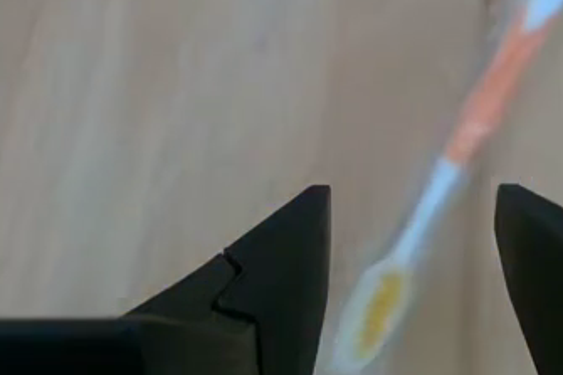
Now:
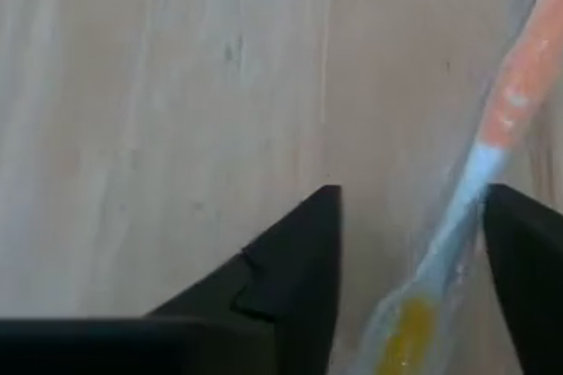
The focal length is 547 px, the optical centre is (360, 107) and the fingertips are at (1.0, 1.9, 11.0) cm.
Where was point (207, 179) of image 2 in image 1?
[235, 156]
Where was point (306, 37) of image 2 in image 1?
[317, 43]
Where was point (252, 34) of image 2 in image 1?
[275, 35]
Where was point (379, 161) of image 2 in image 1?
[366, 152]
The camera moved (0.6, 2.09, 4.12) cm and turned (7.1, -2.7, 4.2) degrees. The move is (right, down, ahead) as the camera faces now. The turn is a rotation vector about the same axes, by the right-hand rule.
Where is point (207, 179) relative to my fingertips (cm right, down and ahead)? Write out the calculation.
In image 1: (235, 156)
Lens distortion: small
With the camera's turn undone = (235, 156) rotated by (-7.1, 2.7, -4.2) degrees = (266, 233)
Shift in x = 266 - 207 = 59 px
Pixels from centre = 266 - 360 = -94 px
Depth = (focal length * move right - pixels from centre * move ahead) / shift = (547 * 0.6 - (-94) * 4.12) / 59 = (328.2 - (-387.28)) / 59 = 715.48 / 59 = 12.1 cm
Right of the camera = (x - centre x) * depth / focal length = (207 - 360) * 12.1 / 547 = -3.4 cm
Down from the camera = (y - centre y) * depth / focal length = (179 - 107) * 12.1 / 547 = 1.6 cm
Offset = (right, down, depth) - fingertips = (-3.4, 1.6, 12.1) - (1.0, 1.9, 11.0) = (-4.4, -0.3, 1.1) cm
Between the fingers? maybe
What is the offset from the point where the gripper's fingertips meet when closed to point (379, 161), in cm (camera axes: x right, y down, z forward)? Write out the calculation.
In image 1: (366, 152)
Lens distortion: small
With the camera's turn undone = (366, 152) rotated by (-7.1, 2.7, -4.2) degrees = (398, 220)
Shift in y = 220 - 161 = 59 px
Pixels from centre = 220 - 107 = 113 px
Depth = (focal length * move down - pixels from centre * move ahead) / shift = (547 * 2.09 - 113 * 4.12) / 59 = (1143.23 - 465.56) / 59 = 677.67 / 59 = 11.5 cm
Right of the camera = (x - centre x) * depth / focal length = (379 - 360) * 11.5 / 547 = 0.4 cm
Down from the camera = (y - centre y) * depth / focal length = (161 - 107) * 11.5 / 547 = 1.1 cm
Offset = (right, down, depth) - fingertips = (0.4, 1.1, 11.5) - (1.0, 1.9, 11.0) = (-0.6, -0.8, 0.5) cm
Between the fingers? maybe
